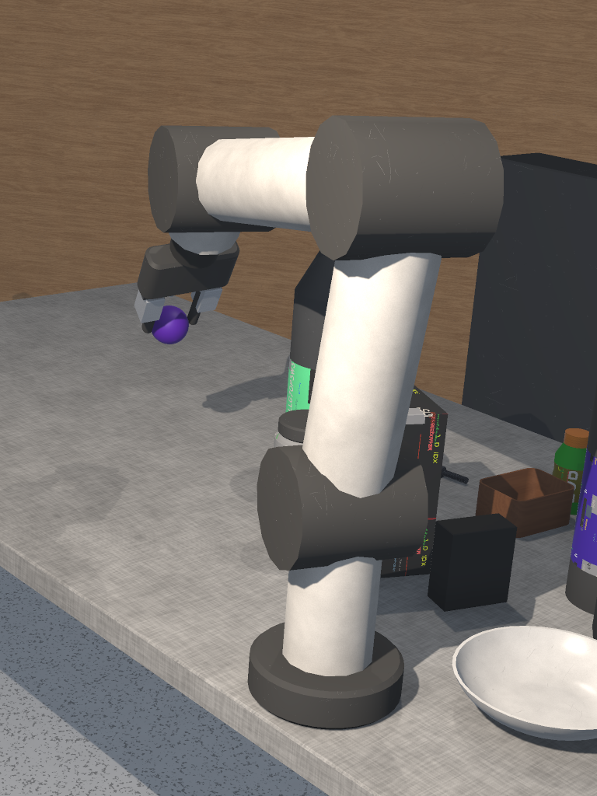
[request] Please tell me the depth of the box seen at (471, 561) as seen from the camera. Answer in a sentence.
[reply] From the lens, the box seen at (471, 561) is about 1.29 m away.
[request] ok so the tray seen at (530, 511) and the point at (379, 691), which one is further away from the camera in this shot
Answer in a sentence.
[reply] Of the pair the tray seen at (530, 511) and the point at (379, 691), the one farther out is the tray seen at (530, 511).
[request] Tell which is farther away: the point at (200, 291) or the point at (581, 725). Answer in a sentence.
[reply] Comparing the point at (200, 291) with the point at (581, 725), the object at greater depth is the point at (200, 291).
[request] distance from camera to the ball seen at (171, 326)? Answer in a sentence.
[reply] As far as I can tell, the ball seen at (171, 326) is 1.48 m from the camera.
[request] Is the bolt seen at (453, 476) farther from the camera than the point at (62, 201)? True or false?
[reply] False
